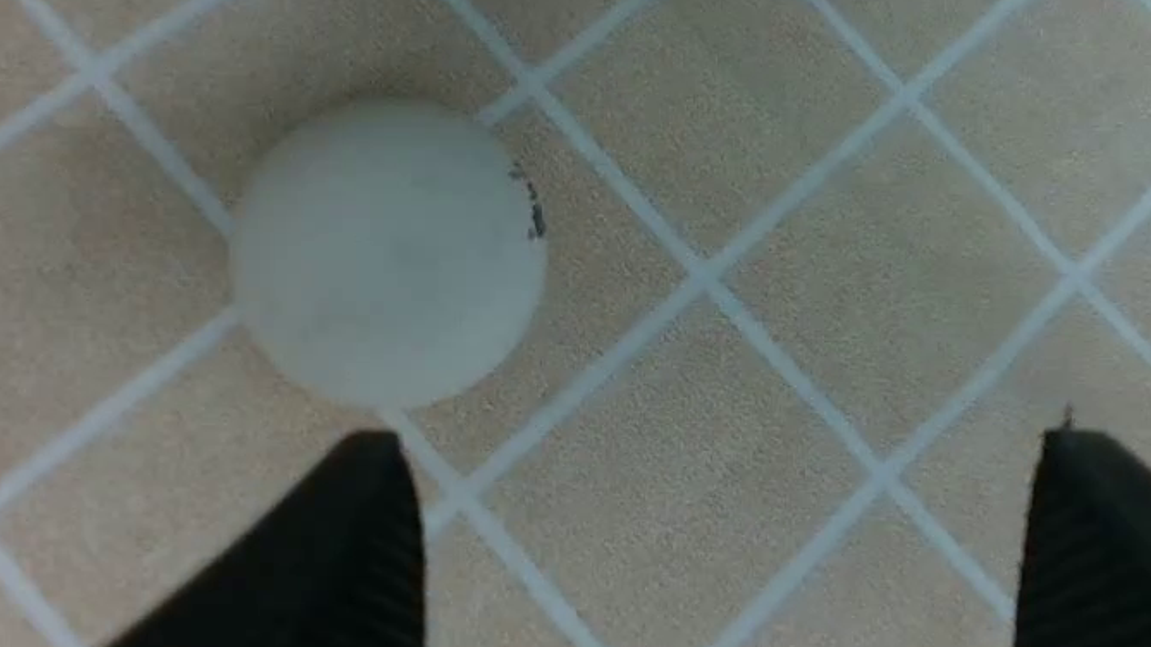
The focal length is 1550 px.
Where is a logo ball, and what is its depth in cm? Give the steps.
Pixel: (387, 252)
Endpoints: (264, 351), (514, 157)
Size in pixels = √((514 - 264)² + (351 - 157)²) = 316 px
Physical size ≈ 3.8 cm
Depth = focal length · physical size / size in pixels = 1550 · 3.8 / 316 = 18.6 cm
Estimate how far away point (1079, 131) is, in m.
0.249
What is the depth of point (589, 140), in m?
0.229
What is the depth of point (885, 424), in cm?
22.5
